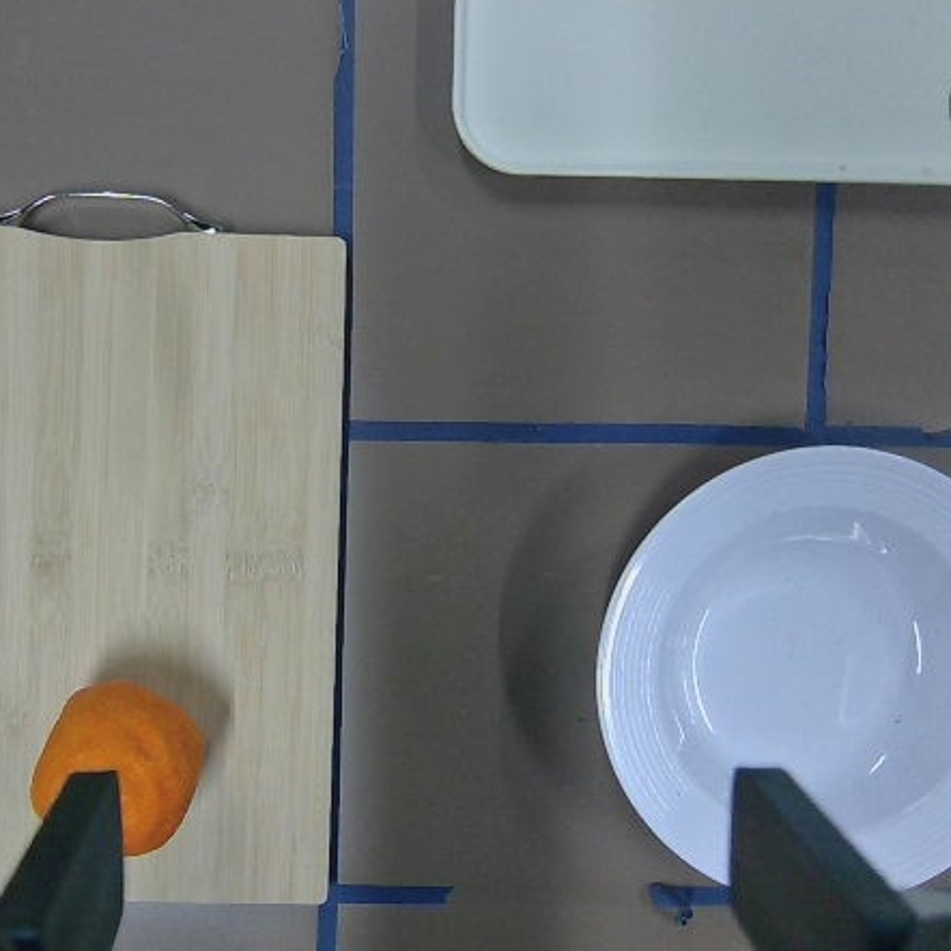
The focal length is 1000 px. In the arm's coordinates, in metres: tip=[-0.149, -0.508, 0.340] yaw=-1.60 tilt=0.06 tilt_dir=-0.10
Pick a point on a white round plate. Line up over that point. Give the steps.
White round plate: at (814, 622)
Spot straight below the gripper: (361, 523)
Offset right in the image ~ 0.229 m
Offset up in the image ~ -0.052 m
Image right, in the arm's axes = (cos(yaw), sin(yaw)) = (cos(-1.60), sin(-1.60)) = (-0.029, -1.000)
Image up, in the arm's axes = (-sin(yaw), cos(yaw)) = (1.000, -0.029)
Move = offset right * image right + offset up * image up = 0.229 * (-0.029, -1.000) + (-0.052) * (1.000, -0.029) = (-0.059, -0.227) m
Goal = tip + move = (-0.149, -0.508) + (-0.059, -0.227) = (-0.208, -0.735) m
Distance to move = sqrt((-0.059)**2 + (-0.227)**2) = 0.235 m
Lined up already (within 0.02 m)? 0.235 >= 0.02, so no
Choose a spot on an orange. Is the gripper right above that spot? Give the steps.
Orange: at (115, 726)
Spot straight below the gripper: (361, 523)
Offset right in the image ~ -0.113 m
Offset up in the image ~ -0.083 m
Image right, in the arm's axes = (cos(yaw), sin(yaw)) = (cos(-1.60), sin(-1.60)) = (-0.029, -1.000)
Image up, in the arm's axes = (-sin(yaw), cos(yaw)) = (1.000, -0.029)
Move = offset right * image right + offset up * image up = -0.113 * (-0.029, -1.000) + (-0.083) * (1.000, -0.029) = (-0.080, 0.115) m
Goal = tip + move = (-0.149, -0.508) + (-0.080, 0.115) = (-0.229, -0.393) m
Distance to move = sqrt((-0.080)**2 + 0.115**2) = 0.140 m
Lined up (within 0.02 m)? 0.140 >= 0.02, so no
